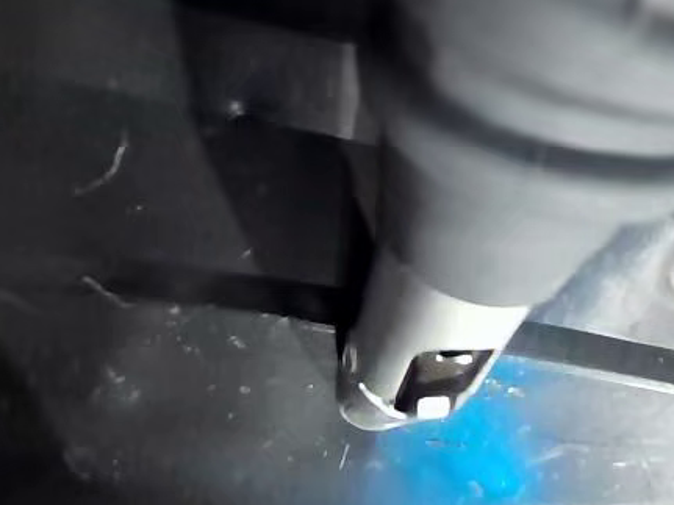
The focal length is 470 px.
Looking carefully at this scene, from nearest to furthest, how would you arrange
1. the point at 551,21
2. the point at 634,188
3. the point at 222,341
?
1. the point at 634,188
2. the point at 551,21
3. the point at 222,341

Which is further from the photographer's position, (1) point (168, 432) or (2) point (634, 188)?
(1) point (168, 432)

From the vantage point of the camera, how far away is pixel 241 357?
0.10 metres

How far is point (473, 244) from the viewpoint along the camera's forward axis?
5.1 cm

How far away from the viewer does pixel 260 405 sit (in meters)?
0.10

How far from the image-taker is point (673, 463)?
112mm

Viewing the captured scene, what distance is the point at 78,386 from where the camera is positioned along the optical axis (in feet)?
0.32

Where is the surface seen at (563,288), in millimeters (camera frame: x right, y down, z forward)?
(45, 7, 89)

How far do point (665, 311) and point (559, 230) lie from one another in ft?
0.19

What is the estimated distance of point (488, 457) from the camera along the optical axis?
106 millimetres

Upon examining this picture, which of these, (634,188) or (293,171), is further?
(293,171)

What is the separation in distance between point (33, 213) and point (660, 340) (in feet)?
0.39

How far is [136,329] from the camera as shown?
0.09 metres

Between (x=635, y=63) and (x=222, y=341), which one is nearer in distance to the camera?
(x=635, y=63)

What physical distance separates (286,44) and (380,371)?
0.06 metres

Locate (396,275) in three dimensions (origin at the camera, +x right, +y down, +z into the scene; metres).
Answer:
(0.008, 0.003, 0.060)

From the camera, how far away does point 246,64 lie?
0.08m

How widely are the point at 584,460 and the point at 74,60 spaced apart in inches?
5.15

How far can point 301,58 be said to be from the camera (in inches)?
3.06

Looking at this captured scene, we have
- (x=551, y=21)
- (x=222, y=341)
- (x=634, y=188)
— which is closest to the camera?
(x=634, y=188)

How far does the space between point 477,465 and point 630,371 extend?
0.04 meters

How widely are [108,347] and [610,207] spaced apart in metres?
0.09

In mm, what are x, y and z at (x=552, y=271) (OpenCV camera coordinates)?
(26, 2, 54)
